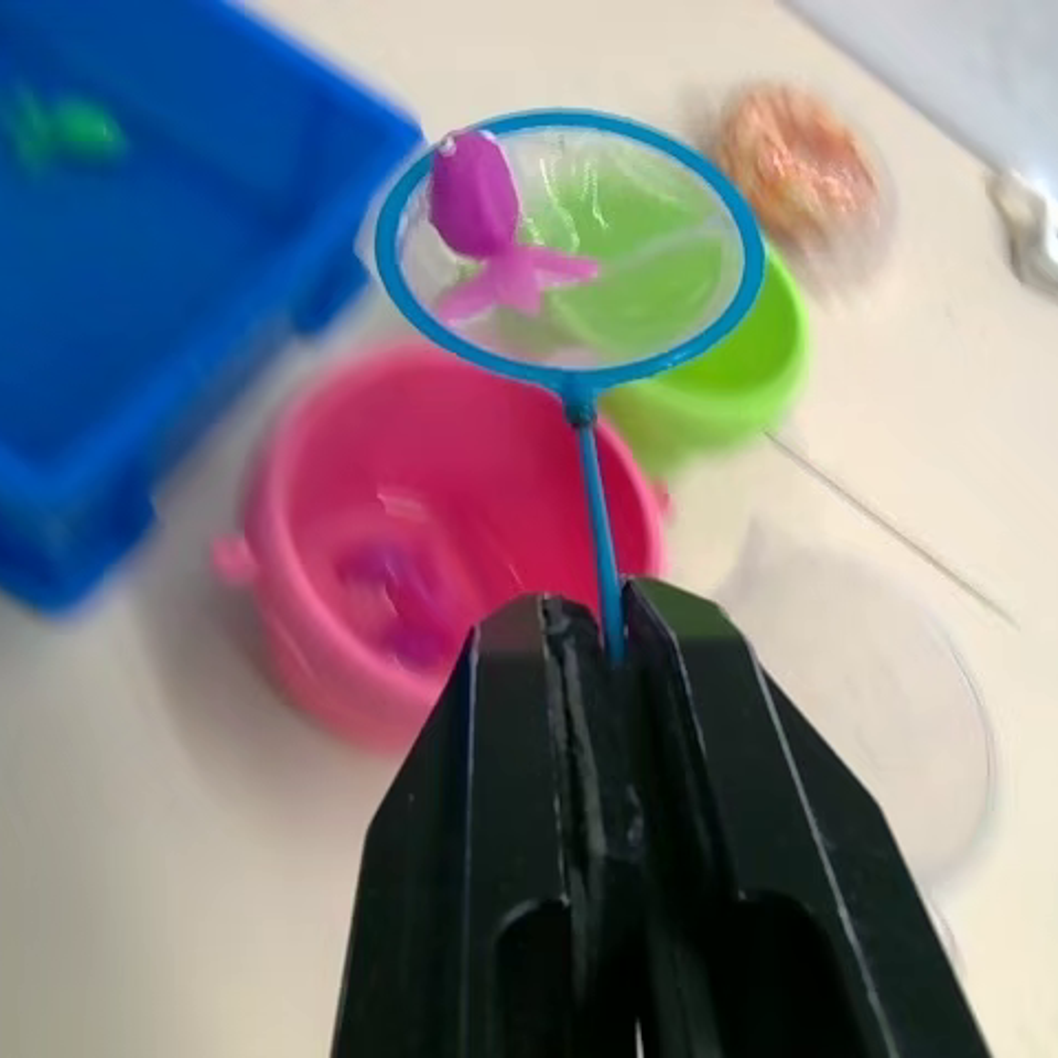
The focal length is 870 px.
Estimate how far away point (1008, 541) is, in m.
0.454
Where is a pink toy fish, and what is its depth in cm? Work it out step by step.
Pixel: (474, 208)
Endpoints: (430, 182), (536, 311)
Apparent size = √((536 − 430)² + (311 − 182)²) = 167 px
Physical size ≈ 3.5 cm
Depth = focal length × physical size / apparent size = 870 × 3.5 / 167 = 18.2 cm
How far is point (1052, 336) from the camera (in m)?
0.556
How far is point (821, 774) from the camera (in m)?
0.063
